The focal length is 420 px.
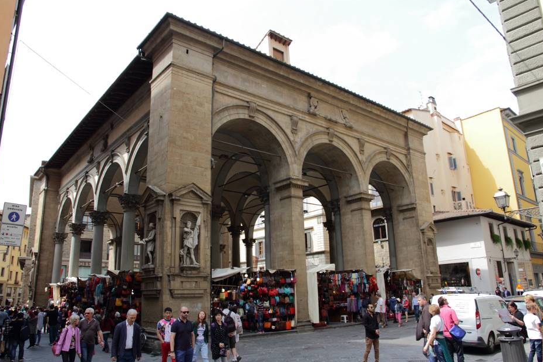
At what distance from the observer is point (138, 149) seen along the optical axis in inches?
617

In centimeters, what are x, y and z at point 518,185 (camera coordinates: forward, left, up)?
(3258, -1901, -32)

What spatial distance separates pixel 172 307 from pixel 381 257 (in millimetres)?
20525

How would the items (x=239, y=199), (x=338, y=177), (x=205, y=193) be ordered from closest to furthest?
(x=205, y=193) < (x=338, y=177) < (x=239, y=199)

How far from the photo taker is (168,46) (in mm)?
13283

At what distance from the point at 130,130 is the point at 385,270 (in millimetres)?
12733

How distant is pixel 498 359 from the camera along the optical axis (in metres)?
8.99

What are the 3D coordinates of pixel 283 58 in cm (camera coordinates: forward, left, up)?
(2029, -56, 586)

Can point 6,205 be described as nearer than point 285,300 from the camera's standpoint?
Yes

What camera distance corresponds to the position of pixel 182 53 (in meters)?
13.3

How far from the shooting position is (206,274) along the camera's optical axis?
11.9m

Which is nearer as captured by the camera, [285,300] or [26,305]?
[285,300]

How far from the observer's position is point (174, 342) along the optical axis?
6594 mm

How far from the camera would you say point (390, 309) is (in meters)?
18.2

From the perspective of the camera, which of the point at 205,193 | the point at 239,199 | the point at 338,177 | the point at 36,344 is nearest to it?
the point at 205,193

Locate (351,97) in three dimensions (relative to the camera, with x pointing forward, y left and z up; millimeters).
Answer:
(18770, -3565, 3724)

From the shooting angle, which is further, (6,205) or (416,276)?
(416,276)

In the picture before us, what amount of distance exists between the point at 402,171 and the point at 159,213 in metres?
13.6

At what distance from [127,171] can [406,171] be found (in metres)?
13.4

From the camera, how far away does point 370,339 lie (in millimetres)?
7983

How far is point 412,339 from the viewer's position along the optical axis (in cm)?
1210

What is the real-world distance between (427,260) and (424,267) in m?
0.57

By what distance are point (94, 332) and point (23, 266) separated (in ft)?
80.6
